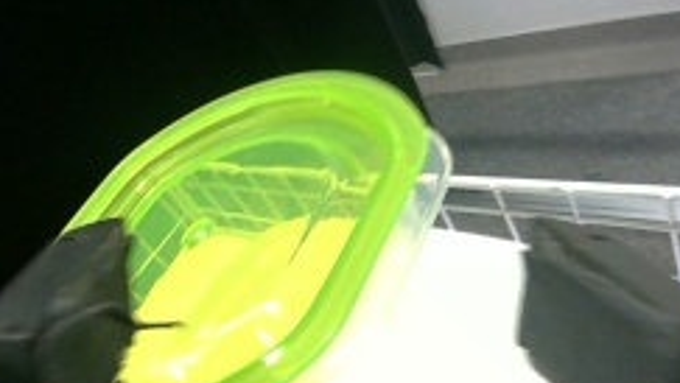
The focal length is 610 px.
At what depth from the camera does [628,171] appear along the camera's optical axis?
1.36 m

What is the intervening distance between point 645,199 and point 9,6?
1.08 m

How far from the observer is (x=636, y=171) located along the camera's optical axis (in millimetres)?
1354

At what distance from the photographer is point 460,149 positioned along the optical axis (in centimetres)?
163.9

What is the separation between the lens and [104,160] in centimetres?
114.1

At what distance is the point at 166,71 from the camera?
1.21 metres

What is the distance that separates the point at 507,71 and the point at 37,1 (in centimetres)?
126.2

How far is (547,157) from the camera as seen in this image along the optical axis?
58.54 inches

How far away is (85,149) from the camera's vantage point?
43.79 inches

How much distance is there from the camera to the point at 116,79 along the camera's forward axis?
114.0cm

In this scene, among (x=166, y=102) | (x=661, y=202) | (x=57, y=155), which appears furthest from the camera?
(x=166, y=102)

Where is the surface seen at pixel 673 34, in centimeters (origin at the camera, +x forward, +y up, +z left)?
(159.9, 38.1, -80.8)

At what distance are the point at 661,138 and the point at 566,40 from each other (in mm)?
460

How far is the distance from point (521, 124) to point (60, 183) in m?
1.12

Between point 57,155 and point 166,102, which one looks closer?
point 57,155

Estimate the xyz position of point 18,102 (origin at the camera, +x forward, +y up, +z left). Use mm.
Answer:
(1014, 157, 562)

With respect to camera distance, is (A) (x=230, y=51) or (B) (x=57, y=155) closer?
(B) (x=57, y=155)
